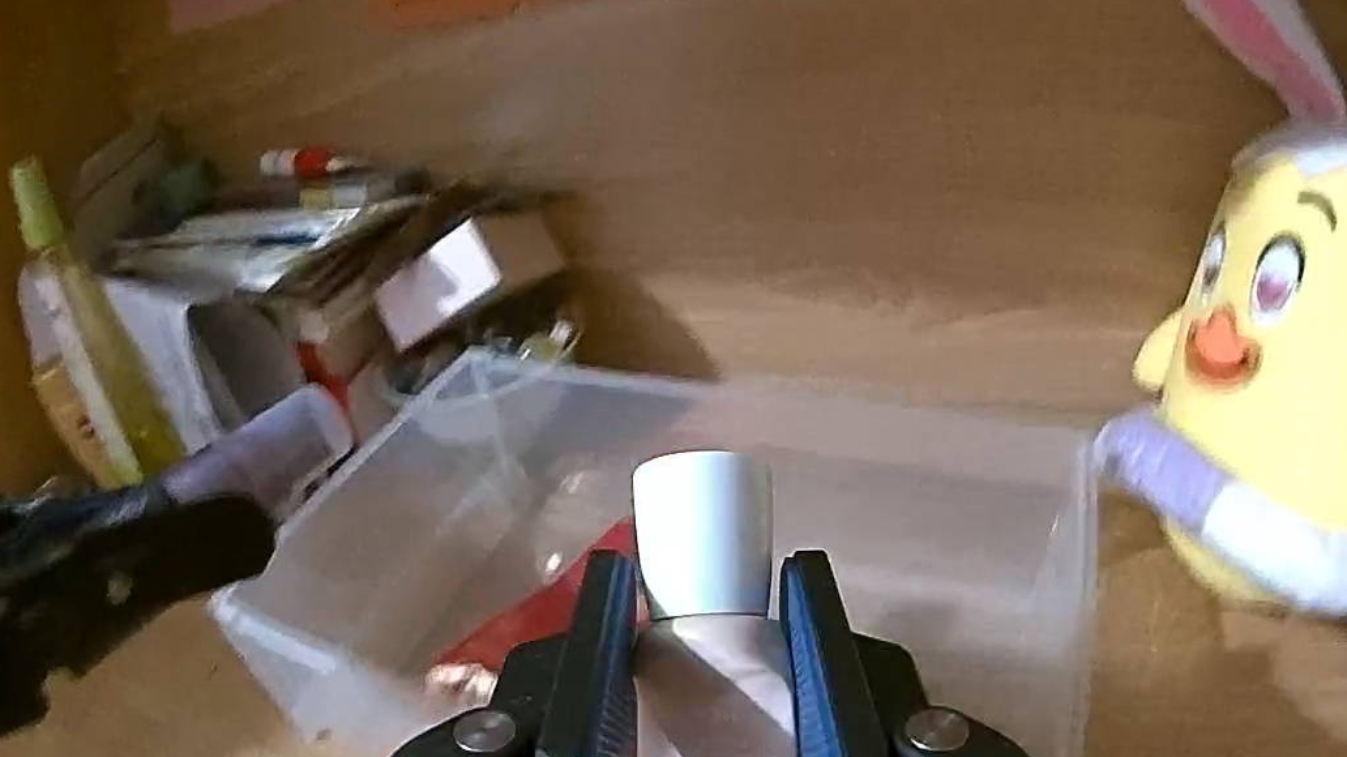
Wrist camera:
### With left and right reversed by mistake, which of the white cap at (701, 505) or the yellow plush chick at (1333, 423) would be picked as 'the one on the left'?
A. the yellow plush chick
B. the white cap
A.

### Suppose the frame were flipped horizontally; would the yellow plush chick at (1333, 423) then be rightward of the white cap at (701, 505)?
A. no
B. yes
A.

